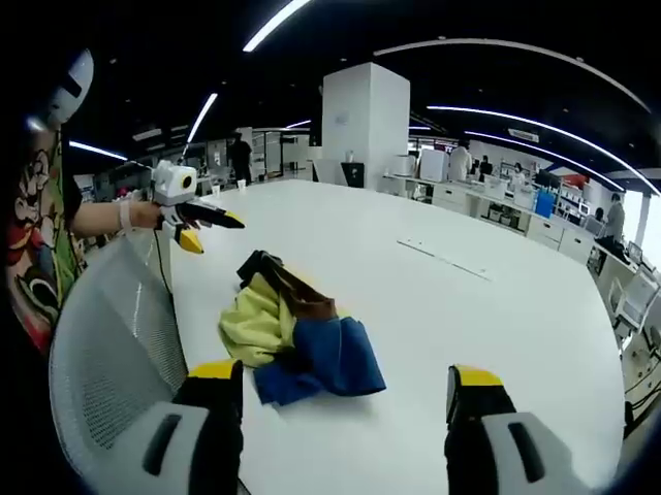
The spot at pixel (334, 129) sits 2923 mm from the camera.
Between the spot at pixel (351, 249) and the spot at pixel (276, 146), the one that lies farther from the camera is the spot at pixel (276, 146).
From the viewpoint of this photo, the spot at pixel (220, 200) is 1186 mm away.
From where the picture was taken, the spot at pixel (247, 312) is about 280 mm away.
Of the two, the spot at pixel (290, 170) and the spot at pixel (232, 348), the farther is the spot at pixel (290, 170).
